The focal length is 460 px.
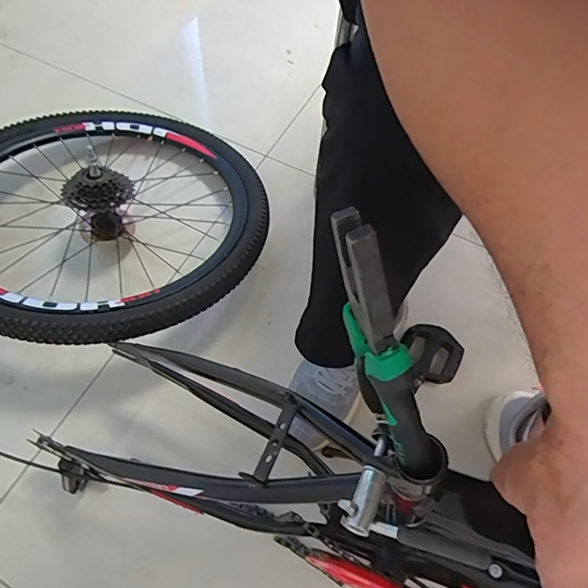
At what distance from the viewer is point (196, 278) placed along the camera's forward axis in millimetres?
650

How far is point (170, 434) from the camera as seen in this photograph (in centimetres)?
64.8

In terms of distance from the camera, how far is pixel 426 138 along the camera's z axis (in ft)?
0.698

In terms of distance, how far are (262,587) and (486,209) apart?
0.555 meters

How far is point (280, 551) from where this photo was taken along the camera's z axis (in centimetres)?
58.2

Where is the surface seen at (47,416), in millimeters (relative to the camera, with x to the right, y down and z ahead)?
(-351, 175, 638)

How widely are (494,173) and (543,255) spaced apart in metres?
0.040

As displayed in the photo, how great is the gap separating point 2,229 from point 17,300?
0.143m

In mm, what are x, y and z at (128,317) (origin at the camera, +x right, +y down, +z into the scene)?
(-207, 30, 572)

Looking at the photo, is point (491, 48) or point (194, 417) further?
point (194, 417)

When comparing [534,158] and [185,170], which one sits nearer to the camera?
[534,158]

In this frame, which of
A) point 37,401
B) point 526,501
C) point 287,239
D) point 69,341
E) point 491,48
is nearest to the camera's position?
point 491,48

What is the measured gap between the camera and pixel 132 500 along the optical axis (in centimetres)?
59.8

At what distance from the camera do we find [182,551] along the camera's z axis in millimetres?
581

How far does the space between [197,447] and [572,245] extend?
568 mm

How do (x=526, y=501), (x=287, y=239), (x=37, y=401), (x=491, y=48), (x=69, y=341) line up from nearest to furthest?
(x=491, y=48) < (x=526, y=501) < (x=69, y=341) < (x=37, y=401) < (x=287, y=239)

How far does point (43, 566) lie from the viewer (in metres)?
0.554

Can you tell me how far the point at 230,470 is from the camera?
2.038 ft

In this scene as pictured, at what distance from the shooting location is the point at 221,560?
0.576m

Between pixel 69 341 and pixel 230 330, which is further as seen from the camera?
pixel 230 330

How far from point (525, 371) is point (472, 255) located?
184mm

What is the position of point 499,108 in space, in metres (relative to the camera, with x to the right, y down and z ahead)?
(0.080, -0.072, 0.187)

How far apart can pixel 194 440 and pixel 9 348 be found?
0.322 m
